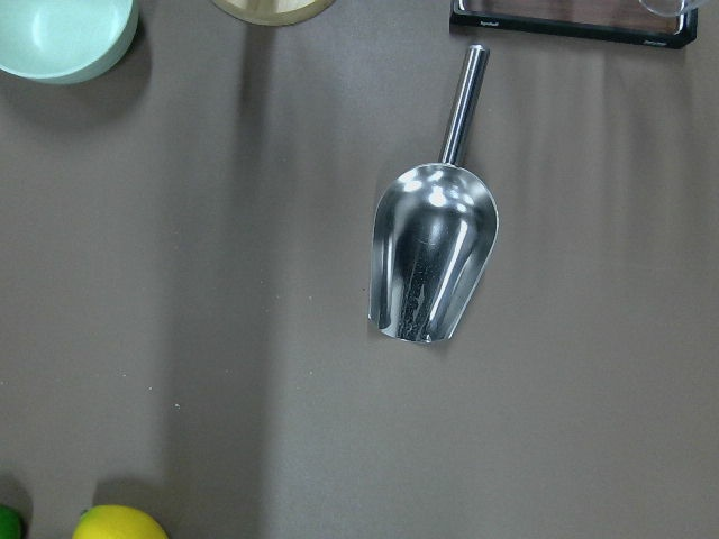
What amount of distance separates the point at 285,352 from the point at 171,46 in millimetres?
283

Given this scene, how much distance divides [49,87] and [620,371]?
550 millimetres

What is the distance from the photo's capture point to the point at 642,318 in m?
0.453

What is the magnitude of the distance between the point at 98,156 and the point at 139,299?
5.02 inches

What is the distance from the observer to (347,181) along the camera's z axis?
45.0 cm

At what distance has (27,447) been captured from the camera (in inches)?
16.95

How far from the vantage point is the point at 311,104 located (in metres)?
0.452

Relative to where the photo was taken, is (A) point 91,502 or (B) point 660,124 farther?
(B) point 660,124

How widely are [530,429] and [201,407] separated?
0.281m

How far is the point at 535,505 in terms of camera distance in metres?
0.443

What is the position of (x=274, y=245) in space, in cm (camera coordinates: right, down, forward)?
(-7.4, -1.9, 44.5)

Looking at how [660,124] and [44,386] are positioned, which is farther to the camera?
[660,124]

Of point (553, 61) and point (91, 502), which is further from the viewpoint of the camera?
point (553, 61)

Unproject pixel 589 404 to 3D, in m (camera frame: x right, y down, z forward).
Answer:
(0.197, 0.118, 0.448)

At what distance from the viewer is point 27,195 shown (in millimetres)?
440

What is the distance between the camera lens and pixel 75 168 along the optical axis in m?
0.443

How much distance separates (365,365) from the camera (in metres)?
0.443

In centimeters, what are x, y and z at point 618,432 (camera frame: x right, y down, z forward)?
(22.2, 14.3, 44.8)

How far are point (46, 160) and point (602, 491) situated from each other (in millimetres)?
554

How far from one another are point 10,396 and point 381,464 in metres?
0.315

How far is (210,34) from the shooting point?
1.484 ft
